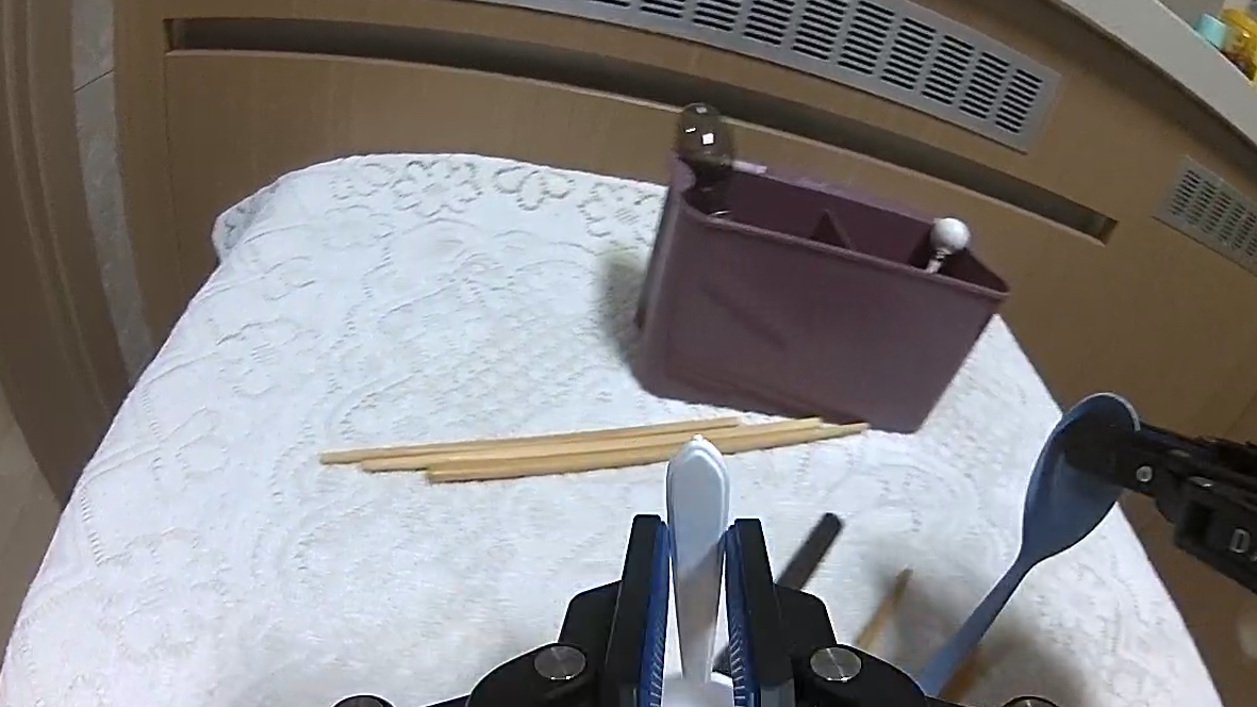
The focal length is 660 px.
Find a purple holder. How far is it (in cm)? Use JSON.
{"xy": [798, 301], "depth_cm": 31.4}
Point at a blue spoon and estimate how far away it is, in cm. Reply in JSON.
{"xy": [1064, 508], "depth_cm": 20.2}
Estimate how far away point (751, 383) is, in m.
0.346
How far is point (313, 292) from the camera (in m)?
0.327
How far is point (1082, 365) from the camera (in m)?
0.680
